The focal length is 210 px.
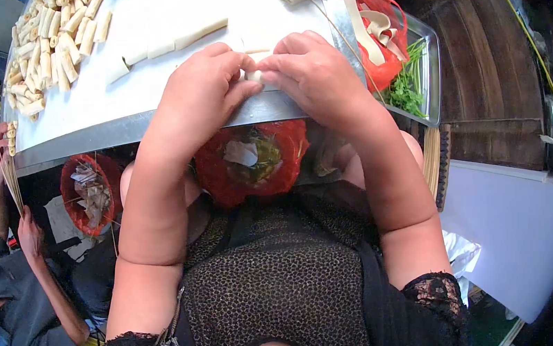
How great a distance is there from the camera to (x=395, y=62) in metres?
0.459

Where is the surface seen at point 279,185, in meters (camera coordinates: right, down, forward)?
(0.008, 0.031, 0.542)

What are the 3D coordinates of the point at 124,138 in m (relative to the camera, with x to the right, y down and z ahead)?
(-0.207, -0.043, 0.236)

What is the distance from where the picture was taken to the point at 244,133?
1.799ft

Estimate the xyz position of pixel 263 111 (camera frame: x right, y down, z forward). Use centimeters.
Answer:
(-1.6, -7.5, 25.4)

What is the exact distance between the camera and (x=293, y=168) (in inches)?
20.81

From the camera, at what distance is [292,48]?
0.197 m

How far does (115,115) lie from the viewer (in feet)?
0.739

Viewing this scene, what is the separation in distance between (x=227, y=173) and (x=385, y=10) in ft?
2.151

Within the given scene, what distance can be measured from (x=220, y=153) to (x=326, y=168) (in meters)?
0.360

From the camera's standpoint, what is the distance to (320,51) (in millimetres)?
184

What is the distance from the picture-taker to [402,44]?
0.431 meters

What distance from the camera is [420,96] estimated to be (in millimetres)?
500

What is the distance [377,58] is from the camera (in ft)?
1.400
